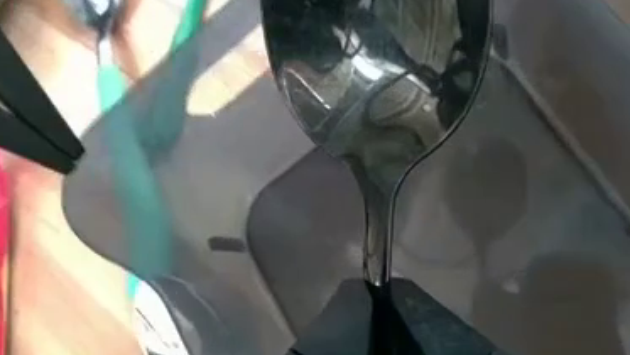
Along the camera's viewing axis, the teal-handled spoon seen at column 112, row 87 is 26.5 cm out.
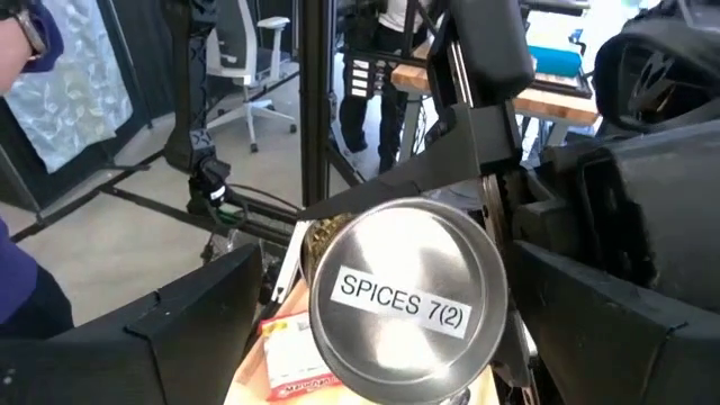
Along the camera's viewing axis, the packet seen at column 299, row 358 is 46.6 cm out.
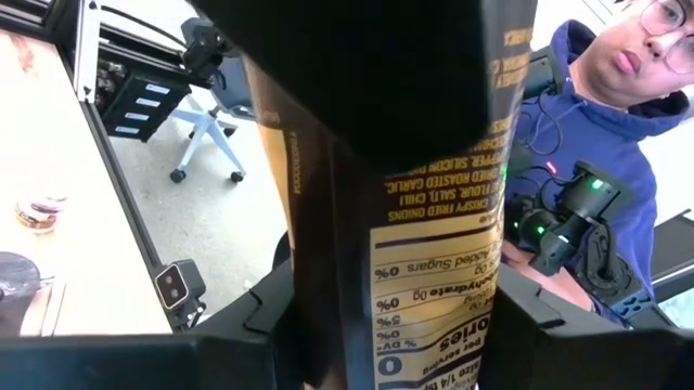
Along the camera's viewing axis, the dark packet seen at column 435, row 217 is 6.0 cm out.
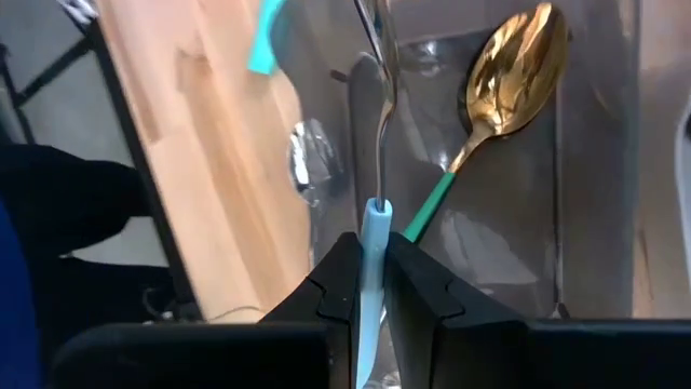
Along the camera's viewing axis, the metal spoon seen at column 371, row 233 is 9.4 cm out.
